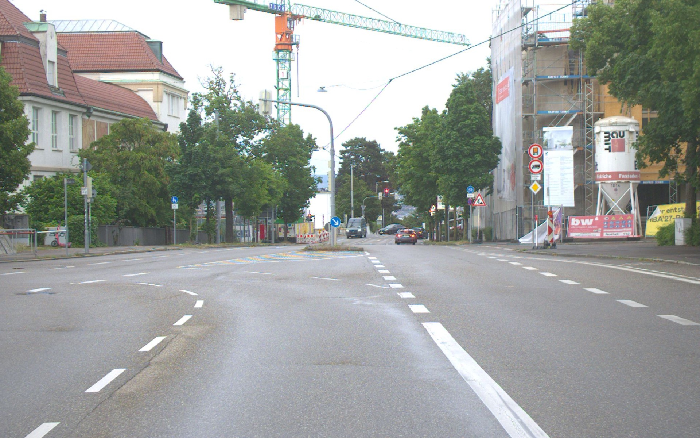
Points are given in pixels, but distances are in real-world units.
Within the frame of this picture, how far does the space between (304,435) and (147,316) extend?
965 cm

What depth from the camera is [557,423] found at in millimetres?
8942

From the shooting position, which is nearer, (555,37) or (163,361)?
(163,361)

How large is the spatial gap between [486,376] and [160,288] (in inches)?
531

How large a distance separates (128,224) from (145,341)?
54918mm

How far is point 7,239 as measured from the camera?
49.0 meters

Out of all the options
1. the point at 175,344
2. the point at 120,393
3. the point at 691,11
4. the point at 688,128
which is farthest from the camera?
the point at 688,128

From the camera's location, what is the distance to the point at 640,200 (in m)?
67.6

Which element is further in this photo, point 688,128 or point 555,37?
point 555,37

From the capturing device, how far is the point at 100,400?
33.2 ft

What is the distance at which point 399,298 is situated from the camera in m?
21.3

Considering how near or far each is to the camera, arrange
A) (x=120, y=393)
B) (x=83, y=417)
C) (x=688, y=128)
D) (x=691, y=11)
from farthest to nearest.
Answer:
(x=688, y=128) → (x=691, y=11) → (x=120, y=393) → (x=83, y=417)

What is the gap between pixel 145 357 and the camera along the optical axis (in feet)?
42.3

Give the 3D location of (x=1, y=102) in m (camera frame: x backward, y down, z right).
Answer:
(-57.95, -5.15, -16.05)

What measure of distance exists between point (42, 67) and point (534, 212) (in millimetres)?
31531

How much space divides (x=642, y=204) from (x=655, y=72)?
25.4 meters

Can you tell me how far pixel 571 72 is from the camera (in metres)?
72.4

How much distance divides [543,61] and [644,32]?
83.9ft

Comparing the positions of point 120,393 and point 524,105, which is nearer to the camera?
point 120,393

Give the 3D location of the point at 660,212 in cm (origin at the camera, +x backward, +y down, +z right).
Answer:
(-7467, -11, 1872)

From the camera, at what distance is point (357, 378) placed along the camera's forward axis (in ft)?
36.9

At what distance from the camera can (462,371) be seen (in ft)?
38.0

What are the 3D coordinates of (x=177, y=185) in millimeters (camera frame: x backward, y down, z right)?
(-78350, -1787, -10671)
